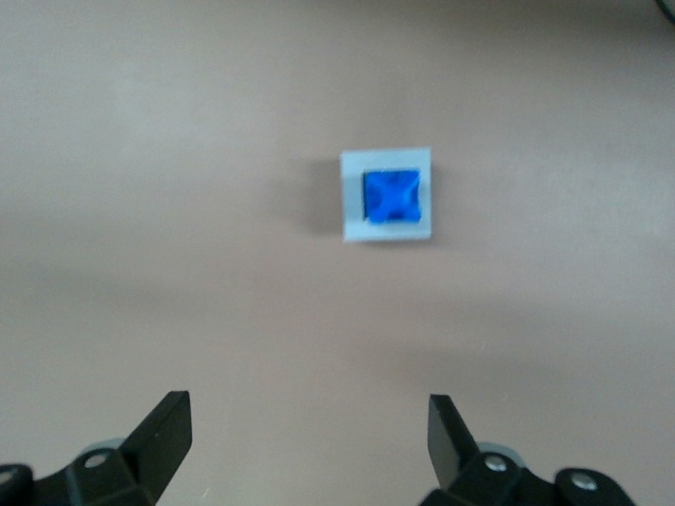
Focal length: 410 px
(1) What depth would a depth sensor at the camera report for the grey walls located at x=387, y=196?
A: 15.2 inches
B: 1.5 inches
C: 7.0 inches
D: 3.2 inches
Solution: A
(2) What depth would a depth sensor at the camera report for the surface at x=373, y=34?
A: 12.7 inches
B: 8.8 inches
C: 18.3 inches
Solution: C
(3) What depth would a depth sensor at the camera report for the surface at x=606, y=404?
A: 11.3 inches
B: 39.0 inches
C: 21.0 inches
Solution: C
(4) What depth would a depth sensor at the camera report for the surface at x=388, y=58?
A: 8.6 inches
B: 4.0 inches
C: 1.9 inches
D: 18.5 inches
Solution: D
